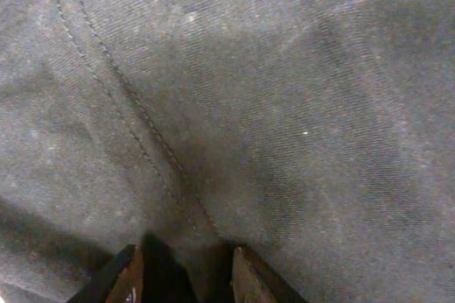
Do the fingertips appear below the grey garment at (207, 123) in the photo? Yes.
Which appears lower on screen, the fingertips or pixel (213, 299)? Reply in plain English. Pixel (213, 299) is lower in the camera image.
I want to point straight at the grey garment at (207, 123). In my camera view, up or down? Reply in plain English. Up, in the camera frame.
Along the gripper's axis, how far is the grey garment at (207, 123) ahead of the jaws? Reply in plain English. Approx. 0.019 m.
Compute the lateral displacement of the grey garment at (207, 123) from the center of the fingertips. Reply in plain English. That's 0.007 m to the right.
